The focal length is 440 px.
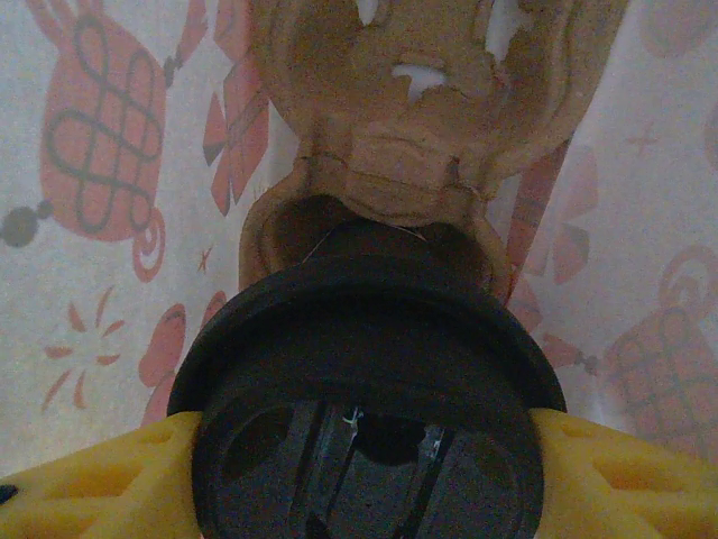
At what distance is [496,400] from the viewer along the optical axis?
0.240 ft

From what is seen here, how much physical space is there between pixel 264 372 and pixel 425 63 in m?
0.111

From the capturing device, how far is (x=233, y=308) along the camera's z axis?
83 millimetres

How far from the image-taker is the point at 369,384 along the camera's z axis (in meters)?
0.069

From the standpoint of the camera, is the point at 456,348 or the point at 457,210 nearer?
the point at 456,348

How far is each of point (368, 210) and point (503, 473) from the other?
0.081m

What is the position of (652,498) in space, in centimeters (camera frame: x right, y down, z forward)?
(4.0, 3.1, 5.9)

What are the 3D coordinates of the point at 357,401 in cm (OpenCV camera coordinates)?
(-0.1, 2.1, 7.0)

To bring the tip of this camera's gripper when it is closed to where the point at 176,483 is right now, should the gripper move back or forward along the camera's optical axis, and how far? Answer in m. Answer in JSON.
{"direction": "back", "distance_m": 0.019}

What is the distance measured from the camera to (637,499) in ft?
0.193

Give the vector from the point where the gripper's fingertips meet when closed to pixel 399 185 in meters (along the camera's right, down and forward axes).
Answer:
(0.011, -0.061, 0.038)

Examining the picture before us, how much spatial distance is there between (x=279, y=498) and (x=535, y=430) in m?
0.049

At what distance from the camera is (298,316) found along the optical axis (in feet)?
0.271

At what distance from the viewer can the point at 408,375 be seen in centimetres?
7.1

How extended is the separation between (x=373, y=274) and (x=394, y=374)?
20 mm

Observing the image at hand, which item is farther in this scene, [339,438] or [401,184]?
[401,184]

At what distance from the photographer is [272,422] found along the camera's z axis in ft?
0.246

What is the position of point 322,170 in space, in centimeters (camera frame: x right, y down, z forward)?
(-1.2, -3.1, 13.7)

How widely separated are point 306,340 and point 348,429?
1.7 centimetres

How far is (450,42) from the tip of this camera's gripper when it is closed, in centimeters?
11.7

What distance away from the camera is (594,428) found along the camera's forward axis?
0.265ft

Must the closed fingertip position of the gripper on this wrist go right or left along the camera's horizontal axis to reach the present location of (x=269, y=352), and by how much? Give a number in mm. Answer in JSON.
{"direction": "left", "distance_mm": 17}

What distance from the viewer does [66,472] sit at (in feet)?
0.225

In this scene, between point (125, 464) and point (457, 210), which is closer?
point (125, 464)
